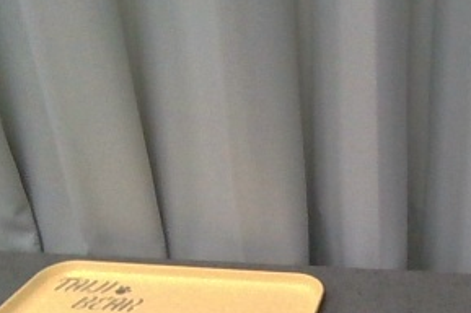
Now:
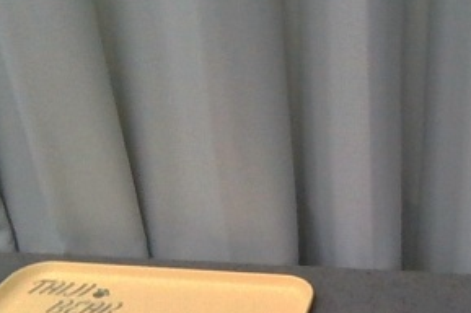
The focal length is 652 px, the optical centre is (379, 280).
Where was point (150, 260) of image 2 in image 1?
[169, 259]
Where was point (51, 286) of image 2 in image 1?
[75, 283]
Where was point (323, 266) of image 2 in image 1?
[332, 266]
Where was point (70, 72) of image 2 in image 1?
[98, 82]
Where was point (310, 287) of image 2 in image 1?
[320, 285]
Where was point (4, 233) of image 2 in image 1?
[30, 235]
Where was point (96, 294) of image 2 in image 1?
[119, 291]
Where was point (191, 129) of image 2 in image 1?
[209, 135]
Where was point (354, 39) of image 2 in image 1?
[363, 51]
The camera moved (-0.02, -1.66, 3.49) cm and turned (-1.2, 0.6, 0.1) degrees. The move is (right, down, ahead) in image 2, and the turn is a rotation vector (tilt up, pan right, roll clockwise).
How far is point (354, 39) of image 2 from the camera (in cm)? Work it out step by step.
In image 1: (363, 51)
Lens distortion: small
Without the rotation = (363, 51) rotated by (1.2, -0.6, -0.1) degrees = (356, 36)
Parallax in y = 36 - 39 = -3 px, too small to triangulate
Depth ≈ 57.5 cm
